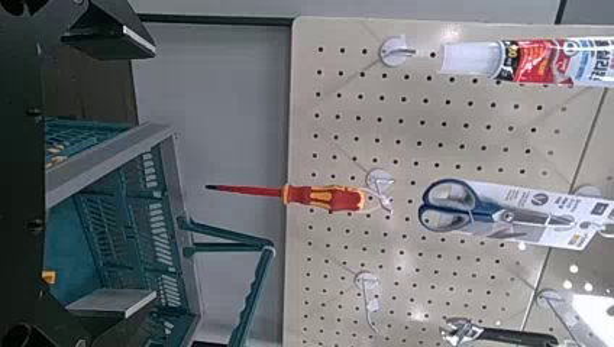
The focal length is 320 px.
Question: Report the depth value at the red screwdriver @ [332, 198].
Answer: 15.0 in.

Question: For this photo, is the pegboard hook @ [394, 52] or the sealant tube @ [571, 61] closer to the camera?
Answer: The sealant tube.

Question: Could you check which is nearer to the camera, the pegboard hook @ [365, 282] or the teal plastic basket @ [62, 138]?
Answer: The teal plastic basket.

